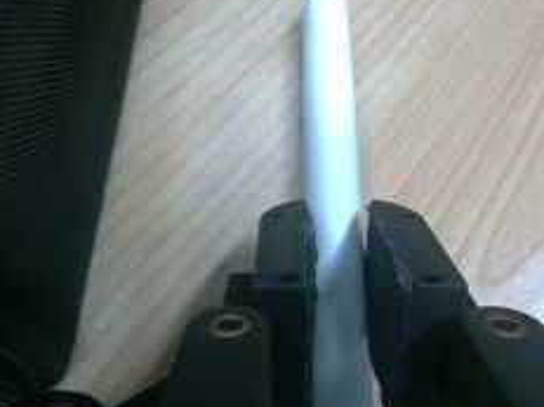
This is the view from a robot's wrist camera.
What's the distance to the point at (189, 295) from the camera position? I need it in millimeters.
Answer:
Looks like 111 millimeters.
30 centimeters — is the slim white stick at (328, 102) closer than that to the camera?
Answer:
Yes
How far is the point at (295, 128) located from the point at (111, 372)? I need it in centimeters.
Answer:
My estimate is 7.1 centimeters.
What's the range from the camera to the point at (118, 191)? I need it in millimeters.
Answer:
Estimated at 122 millimeters.
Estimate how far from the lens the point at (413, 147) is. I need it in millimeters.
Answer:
That's 128 millimeters.
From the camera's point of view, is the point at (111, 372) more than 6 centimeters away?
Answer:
Yes
